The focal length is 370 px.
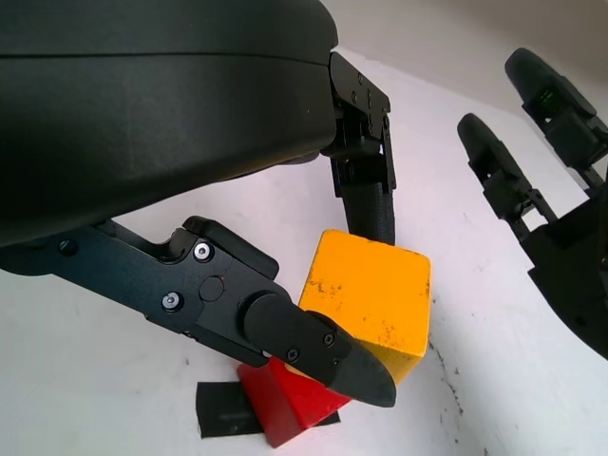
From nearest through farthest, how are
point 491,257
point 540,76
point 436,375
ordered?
point 540,76, point 436,375, point 491,257

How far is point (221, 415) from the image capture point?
19.7cm

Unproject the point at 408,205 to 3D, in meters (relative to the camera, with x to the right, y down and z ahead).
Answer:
(0.114, -0.021, 0.400)

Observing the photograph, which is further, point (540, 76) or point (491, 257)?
point (491, 257)

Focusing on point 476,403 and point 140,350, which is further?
point 476,403

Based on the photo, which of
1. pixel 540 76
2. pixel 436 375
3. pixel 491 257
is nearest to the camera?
pixel 540 76

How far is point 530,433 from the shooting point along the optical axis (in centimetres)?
28.3

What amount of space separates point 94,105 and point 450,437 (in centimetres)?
28.8

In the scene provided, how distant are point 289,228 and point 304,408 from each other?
0.156 meters

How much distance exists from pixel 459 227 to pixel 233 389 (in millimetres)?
310

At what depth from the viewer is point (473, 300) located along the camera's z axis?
1.139 ft

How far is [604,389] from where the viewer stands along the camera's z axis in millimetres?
351

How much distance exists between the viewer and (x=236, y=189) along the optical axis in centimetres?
29.9

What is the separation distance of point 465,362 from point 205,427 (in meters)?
0.211

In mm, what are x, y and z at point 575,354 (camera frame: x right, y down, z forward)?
(271, 128, 366)

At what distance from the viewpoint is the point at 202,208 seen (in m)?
0.273

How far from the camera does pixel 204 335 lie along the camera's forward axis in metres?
0.084

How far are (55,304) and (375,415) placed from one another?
7.85 inches

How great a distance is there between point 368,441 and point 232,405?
88 mm

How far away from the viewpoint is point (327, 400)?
175mm

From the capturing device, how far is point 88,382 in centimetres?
18.2

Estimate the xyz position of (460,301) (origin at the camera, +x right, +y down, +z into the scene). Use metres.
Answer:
(0.144, 0.070, 0.339)
